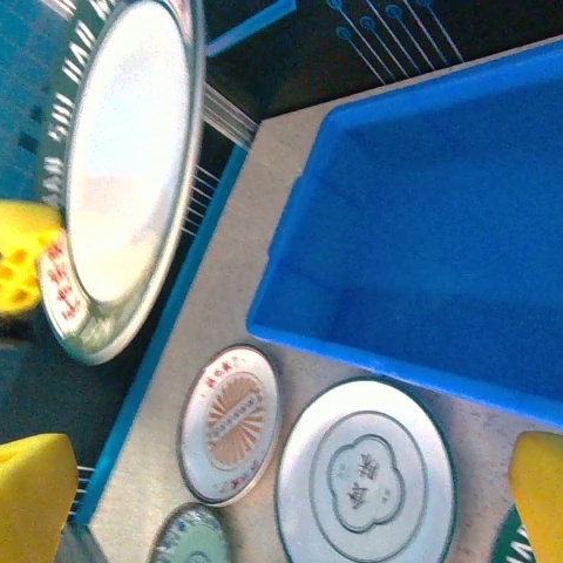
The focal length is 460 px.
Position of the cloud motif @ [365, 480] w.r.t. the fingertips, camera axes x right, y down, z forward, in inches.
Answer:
(2.6, 5.0, 11.3)
